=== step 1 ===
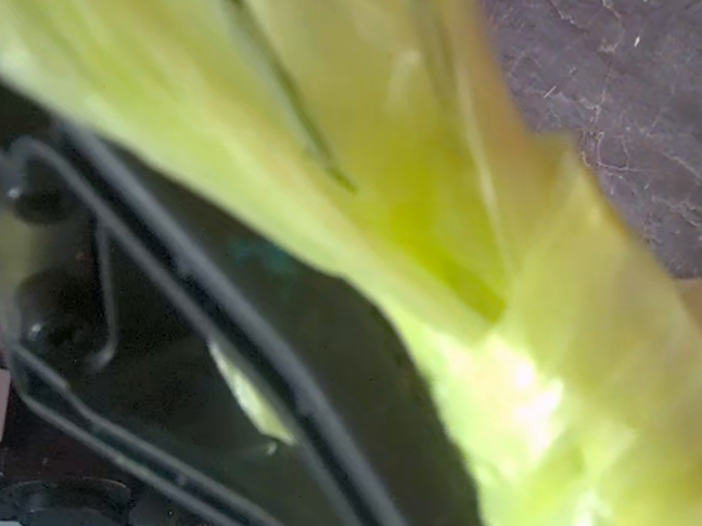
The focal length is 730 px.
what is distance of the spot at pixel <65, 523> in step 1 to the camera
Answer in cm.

38.9 cm

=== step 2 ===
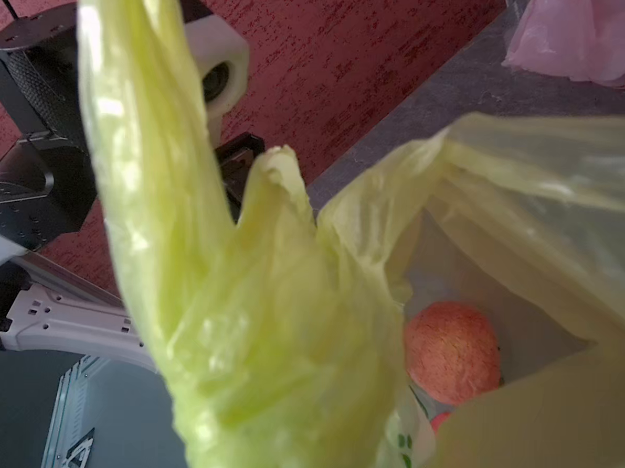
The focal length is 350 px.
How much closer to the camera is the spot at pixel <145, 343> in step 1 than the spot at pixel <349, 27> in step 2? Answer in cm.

52.9 cm

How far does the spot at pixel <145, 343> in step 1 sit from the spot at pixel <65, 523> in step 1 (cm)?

32.8 cm

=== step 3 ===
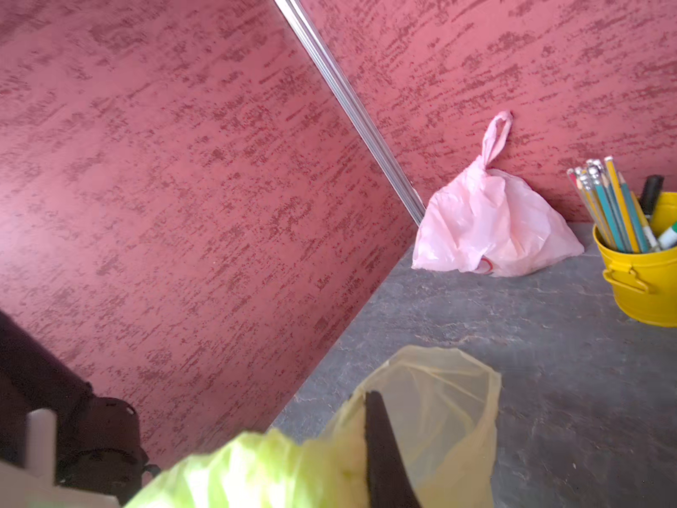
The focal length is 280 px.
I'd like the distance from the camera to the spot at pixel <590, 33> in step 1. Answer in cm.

42.3 cm

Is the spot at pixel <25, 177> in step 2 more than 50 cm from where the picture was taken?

nope

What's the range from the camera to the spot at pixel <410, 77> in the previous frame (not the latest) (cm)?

72.9 cm

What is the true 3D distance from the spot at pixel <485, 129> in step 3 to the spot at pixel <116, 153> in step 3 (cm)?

68.0 cm

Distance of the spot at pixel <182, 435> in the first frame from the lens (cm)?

9.5 cm

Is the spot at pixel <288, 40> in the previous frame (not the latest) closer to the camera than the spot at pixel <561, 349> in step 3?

nope

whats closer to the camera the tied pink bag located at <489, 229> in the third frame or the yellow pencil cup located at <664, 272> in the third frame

the yellow pencil cup

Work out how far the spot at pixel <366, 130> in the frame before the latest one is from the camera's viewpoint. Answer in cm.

76.5 cm

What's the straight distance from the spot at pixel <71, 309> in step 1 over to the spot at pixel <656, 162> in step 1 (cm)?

33.7 cm

